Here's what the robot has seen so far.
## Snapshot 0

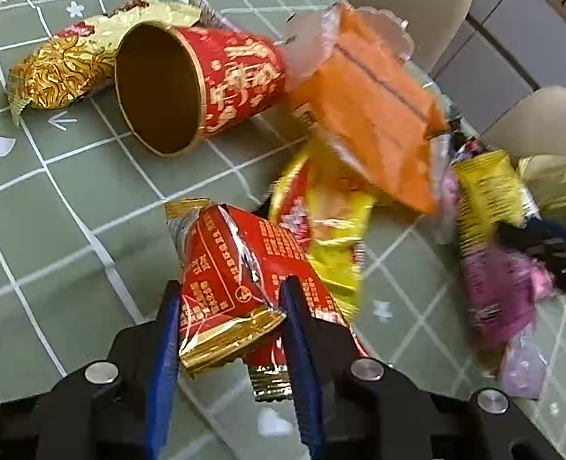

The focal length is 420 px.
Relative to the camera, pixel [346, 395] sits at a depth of 8 centimetres.
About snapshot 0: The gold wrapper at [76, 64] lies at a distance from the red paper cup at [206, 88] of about 7 centimetres.
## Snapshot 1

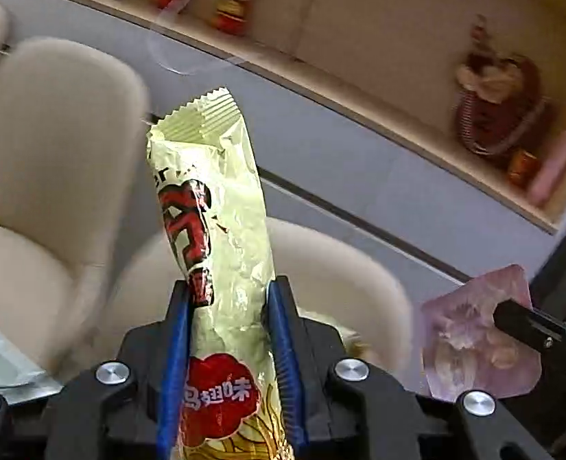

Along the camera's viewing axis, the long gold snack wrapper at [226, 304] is 12 centimetres out.
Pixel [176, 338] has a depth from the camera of 10 centimetres.
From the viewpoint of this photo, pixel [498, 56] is 91 centimetres away.
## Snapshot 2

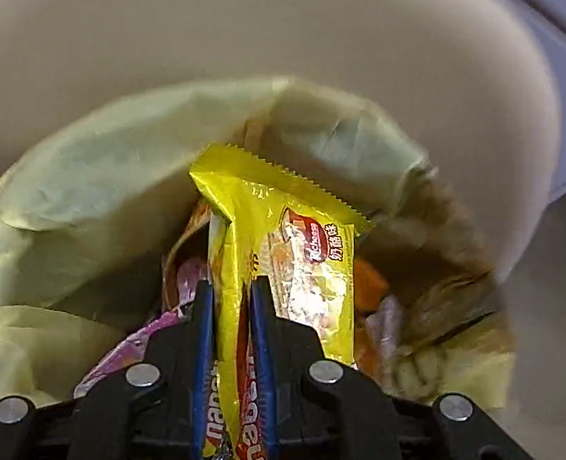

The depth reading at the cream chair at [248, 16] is 17 centimetres.
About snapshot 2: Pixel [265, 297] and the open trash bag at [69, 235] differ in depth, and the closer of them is pixel [265, 297].
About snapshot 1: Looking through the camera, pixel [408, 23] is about 94 centimetres away.
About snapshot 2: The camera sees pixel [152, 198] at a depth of 16 centimetres.
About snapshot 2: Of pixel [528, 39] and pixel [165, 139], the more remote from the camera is pixel [528, 39].
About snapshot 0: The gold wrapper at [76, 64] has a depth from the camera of 19 centimetres.
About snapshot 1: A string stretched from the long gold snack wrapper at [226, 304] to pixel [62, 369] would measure 74 centimetres.
